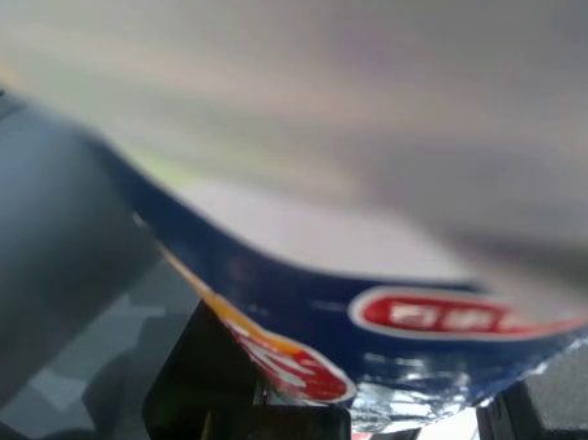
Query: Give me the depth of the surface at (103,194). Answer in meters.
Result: 0.285
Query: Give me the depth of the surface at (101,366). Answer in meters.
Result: 0.235
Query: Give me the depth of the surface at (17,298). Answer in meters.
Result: 0.249
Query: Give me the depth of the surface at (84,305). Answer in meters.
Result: 0.249
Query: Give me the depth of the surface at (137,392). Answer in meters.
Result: 0.229
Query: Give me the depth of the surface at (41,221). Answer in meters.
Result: 0.273
